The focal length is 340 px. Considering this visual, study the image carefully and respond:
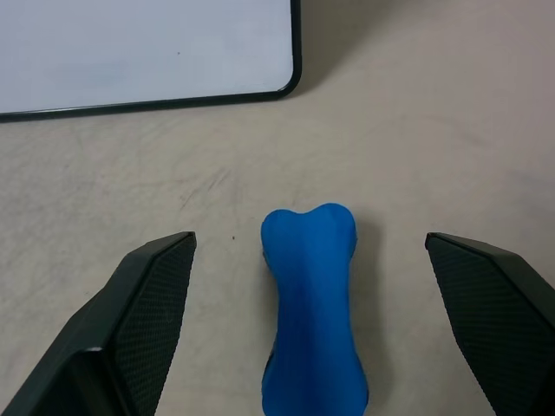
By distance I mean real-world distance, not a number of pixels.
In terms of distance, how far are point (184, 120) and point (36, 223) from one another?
83 mm

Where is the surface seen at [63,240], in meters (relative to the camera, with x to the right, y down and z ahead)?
(-0.092, 0.014, 0.149)

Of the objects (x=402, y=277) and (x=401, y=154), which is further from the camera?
(x=401, y=154)

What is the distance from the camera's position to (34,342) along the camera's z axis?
131 mm

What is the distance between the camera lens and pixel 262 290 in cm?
13.6

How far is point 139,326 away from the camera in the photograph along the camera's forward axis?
0.063 m

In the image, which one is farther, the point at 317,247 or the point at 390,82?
the point at 390,82

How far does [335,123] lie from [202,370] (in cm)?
12.4

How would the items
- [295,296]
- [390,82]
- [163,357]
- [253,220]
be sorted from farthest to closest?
1. [390,82]
2. [253,220]
3. [295,296]
4. [163,357]

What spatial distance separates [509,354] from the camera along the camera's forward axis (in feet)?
0.220

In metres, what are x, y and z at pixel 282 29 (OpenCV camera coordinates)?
(0.004, -0.079, 0.150)

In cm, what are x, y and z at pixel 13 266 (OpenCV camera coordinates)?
(-11.1, 2.5, 14.5)

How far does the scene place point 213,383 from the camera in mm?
121

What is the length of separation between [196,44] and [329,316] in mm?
127

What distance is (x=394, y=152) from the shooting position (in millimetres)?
161

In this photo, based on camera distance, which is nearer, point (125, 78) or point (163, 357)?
point (163, 357)

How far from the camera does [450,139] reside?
0.533ft

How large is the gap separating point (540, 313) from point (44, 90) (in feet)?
0.660

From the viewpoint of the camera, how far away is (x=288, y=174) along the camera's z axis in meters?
0.159

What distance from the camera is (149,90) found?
0.165m

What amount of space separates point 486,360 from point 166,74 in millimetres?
161

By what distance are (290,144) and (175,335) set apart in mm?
108

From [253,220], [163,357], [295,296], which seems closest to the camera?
[163,357]
